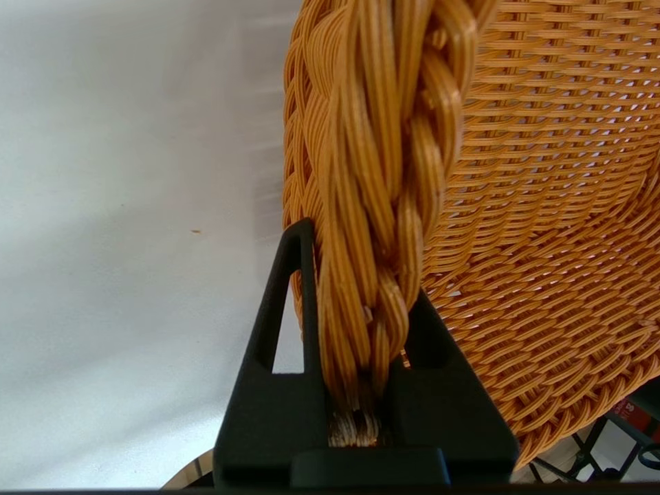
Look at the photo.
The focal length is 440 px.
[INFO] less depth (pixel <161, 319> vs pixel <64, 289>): pixel <64, 289>
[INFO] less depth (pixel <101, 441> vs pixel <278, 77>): pixel <278, 77>
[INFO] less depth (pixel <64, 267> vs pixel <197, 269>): pixel <64, 267>
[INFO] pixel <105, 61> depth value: 13 cm
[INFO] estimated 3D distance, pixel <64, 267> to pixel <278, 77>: 10 cm
